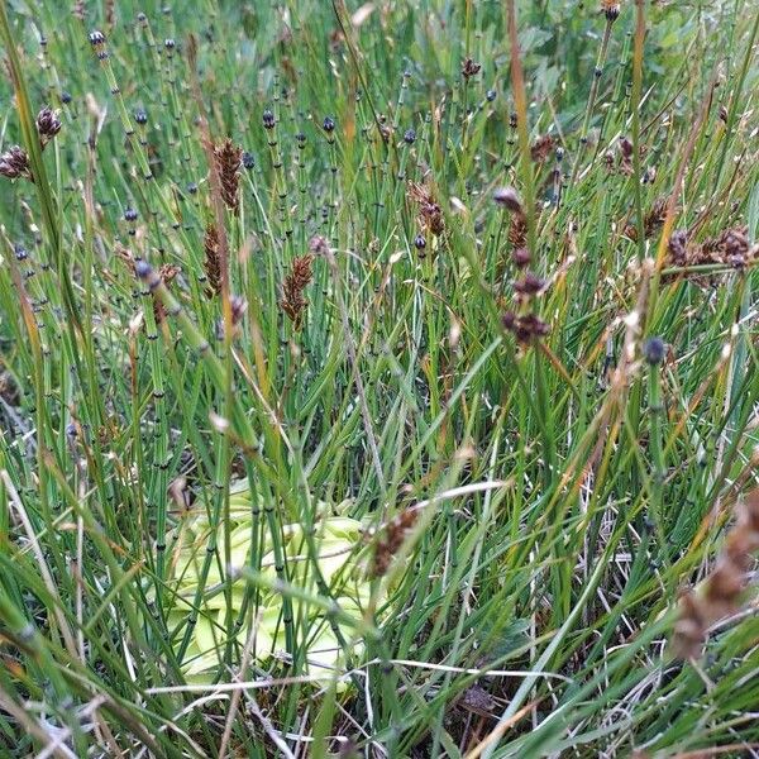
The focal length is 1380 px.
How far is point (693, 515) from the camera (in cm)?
44.6
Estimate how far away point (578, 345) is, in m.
0.523
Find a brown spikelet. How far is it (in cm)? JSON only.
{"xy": [229, 172], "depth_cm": 41.9}
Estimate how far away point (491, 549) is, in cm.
45.8
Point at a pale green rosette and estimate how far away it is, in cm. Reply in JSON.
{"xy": [271, 605], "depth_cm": 46.4}
